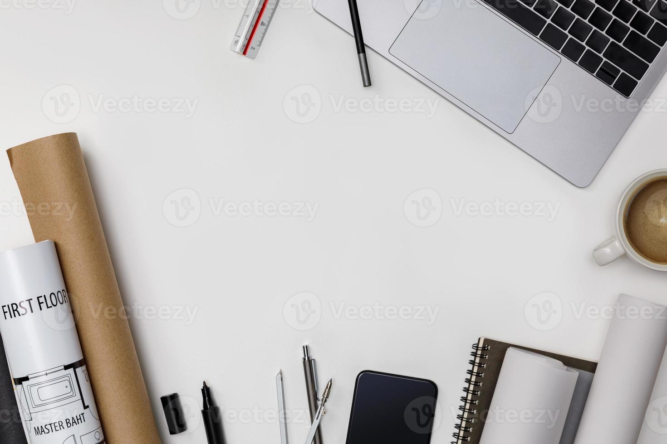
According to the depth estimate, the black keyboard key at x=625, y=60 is 20 in from the camera.
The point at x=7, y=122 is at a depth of 20 in.
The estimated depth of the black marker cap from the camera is 20 in.
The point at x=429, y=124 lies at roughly 21 in from the camera.
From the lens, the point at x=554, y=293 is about 21 in away.
